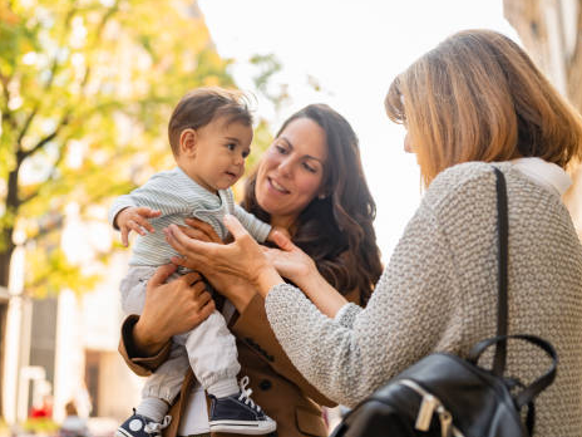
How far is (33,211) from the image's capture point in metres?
13.6

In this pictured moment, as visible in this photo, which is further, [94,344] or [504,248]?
[94,344]

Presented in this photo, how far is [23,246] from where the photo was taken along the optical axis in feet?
44.2

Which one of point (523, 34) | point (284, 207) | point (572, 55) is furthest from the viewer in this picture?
point (523, 34)

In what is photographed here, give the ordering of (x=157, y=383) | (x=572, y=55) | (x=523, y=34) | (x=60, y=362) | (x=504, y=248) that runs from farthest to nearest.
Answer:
(x=60, y=362) > (x=523, y=34) > (x=572, y=55) > (x=157, y=383) > (x=504, y=248)

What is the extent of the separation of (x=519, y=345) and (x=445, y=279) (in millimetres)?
191

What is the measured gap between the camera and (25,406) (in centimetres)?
2642

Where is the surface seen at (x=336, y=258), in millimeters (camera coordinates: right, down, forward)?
(167, 145, 2695)

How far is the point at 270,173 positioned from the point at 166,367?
33.6 inches

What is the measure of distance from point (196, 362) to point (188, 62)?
1277 centimetres

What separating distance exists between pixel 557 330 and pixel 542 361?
90mm

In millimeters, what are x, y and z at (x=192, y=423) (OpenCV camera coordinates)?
(-310, 645, 2295)

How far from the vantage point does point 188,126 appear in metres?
2.72

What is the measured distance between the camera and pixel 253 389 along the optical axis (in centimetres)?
234

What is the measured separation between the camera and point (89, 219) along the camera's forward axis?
1393 cm

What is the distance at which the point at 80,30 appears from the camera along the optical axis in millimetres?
13197

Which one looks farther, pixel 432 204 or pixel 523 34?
pixel 523 34

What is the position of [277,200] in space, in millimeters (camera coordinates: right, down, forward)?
(-51, -70, 2837)

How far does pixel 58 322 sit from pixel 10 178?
16.9 meters

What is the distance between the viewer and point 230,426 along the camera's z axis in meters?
2.11

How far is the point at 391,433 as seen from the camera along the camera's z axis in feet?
3.80

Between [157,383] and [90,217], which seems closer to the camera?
[157,383]

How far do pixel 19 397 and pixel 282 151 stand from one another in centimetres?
2588
